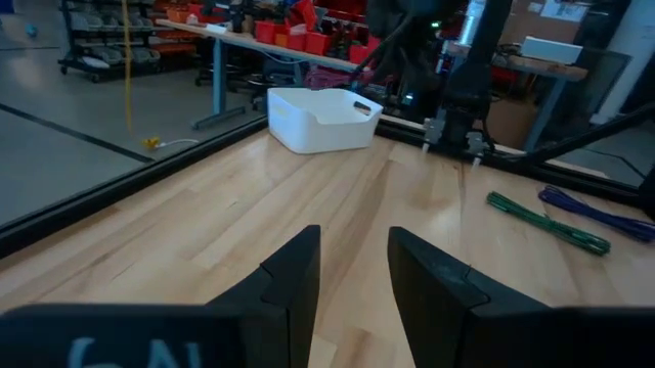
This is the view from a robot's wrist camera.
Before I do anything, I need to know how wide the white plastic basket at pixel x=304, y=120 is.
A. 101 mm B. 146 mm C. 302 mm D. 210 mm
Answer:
D. 210 mm
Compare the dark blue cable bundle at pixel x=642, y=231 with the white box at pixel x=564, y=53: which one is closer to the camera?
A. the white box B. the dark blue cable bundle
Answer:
B. the dark blue cable bundle
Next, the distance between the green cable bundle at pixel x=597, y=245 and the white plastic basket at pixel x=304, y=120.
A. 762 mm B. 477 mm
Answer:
B. 477 mm
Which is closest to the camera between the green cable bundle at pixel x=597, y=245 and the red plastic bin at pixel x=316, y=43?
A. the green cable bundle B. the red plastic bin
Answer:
A. the green cable bundle
